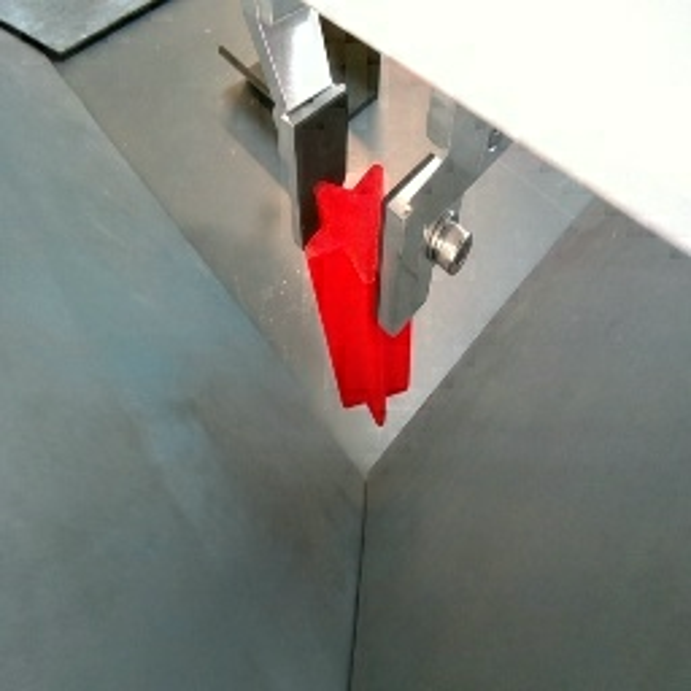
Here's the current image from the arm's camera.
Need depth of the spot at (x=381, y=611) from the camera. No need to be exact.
It's about 18 centimeters away.
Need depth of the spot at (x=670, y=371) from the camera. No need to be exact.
It's about 17 centimeters away.
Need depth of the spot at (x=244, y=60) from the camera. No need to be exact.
It's about 46 centimeters away.
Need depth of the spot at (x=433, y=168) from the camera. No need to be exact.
It's about 10 centimeters away.
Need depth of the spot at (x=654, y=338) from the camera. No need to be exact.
It's about 19 centimeters away.
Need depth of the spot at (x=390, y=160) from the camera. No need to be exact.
It's about 39 centimeters away.
